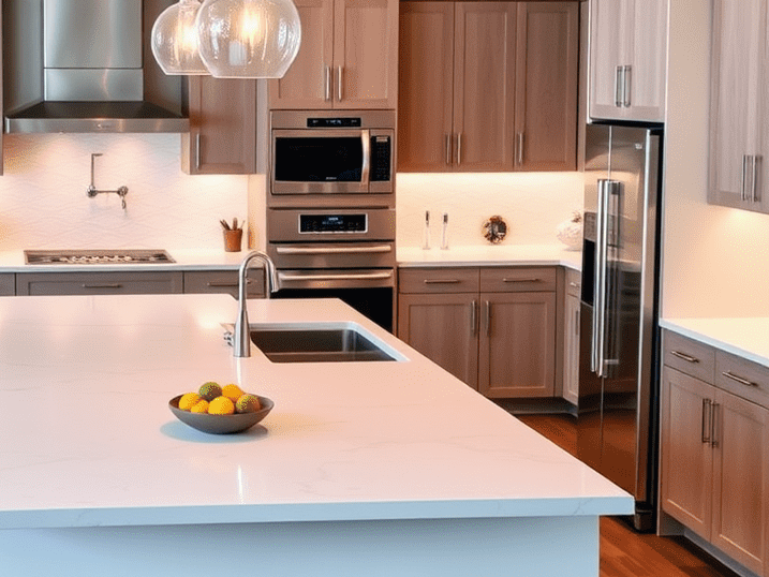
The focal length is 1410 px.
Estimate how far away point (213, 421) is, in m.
3.412
